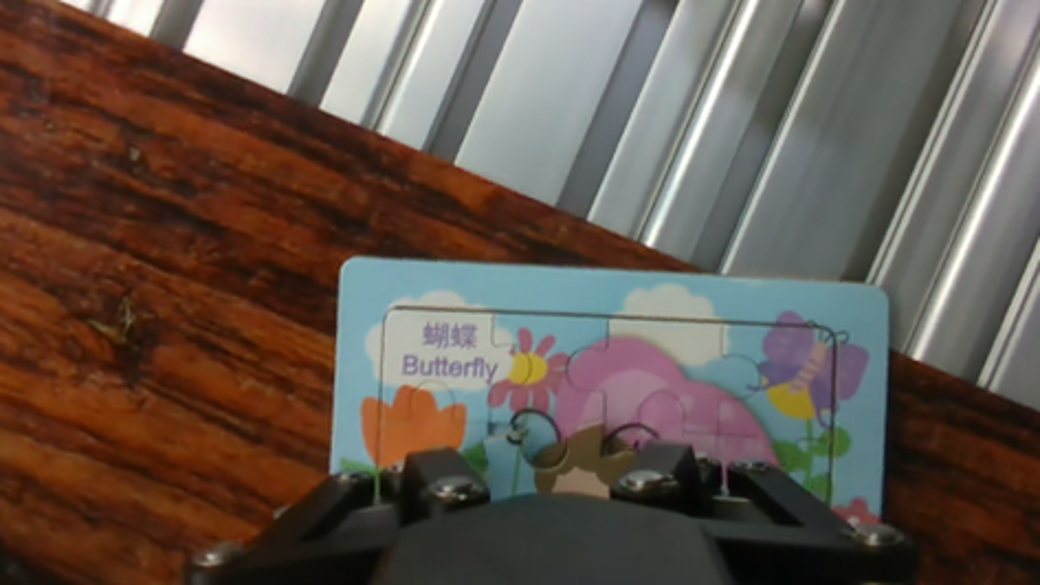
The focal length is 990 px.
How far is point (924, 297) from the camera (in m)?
0.27
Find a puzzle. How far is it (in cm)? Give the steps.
Location: (539, 368)
Opposite edges: (336, 372), (885, 402)
Size in pixels = sqrt((885 - 336)^2 + (402 - 372)^2) = 550 px
True size: about 14.8 cm
Distance from the camera = focal length * true size / size in pixels = 990 * 14.8 / 550 = 26.6 cm
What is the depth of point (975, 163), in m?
0.27
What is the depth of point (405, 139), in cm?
27.4
